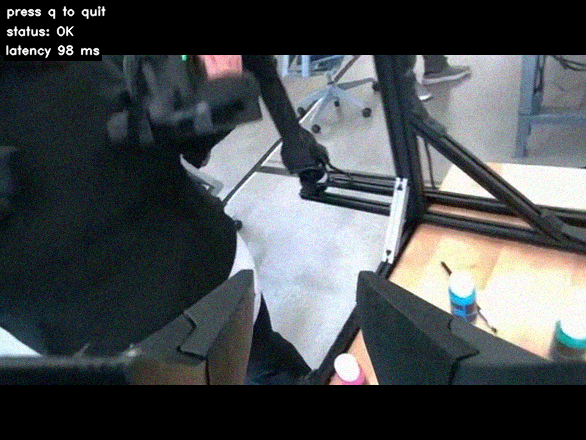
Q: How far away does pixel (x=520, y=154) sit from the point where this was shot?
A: 179.5 centimeters
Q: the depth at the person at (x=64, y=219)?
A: 38.0 centimeters
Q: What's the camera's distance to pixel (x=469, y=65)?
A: 255.8 centimeters
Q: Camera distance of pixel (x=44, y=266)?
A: 37.4 centimeters
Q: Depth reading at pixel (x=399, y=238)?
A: 64.3 centimeters
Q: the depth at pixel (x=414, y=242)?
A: 65.9 centimeters
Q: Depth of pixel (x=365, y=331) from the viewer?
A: 9.8 centimeters
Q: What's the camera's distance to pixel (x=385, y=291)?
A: 8.9 centimeters
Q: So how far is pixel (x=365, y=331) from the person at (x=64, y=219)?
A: 39.7 centimeters
